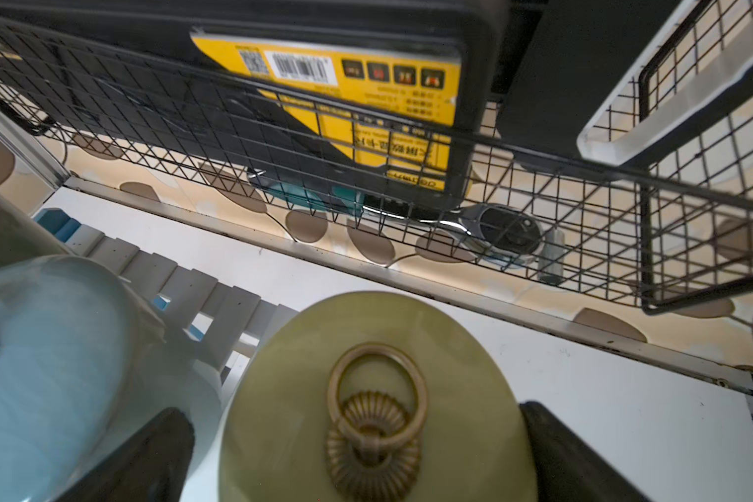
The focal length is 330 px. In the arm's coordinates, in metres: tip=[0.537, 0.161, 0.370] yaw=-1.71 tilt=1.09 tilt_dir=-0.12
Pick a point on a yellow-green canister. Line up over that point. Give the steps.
Yellow-green canister: at (375, 410)
Where the gripper would land: (346, 427)
Offset right in the image ≈ 0.007 m
Offset up in the image ≈ -0.001 m
Image right, in the arm's axes = (cos(yaw), sin(yaw)) = (cos(-1.71), sin(-1.71)) = (-0.139, -0.990)
Image up, in the arm's axes = (-sin(yaw), cos(yaw)) = (0.990, -0.139)
Move = offset right × image right + offset up × image up = 0.007 × (-0.139, -0.990) + (-0.001) × (0.990, -0.139) = (-0.002, -0.007) m
Goal = tip + move = (0.537, 0.161) + (-0.002, -0.007) = (0.535, 0.154) m
Length of the move = √((-0.002)² + (-0.007)²) = 0.007 m
Lined up before moving (within 0.02 m)? 0.007 < 0.02, so yes
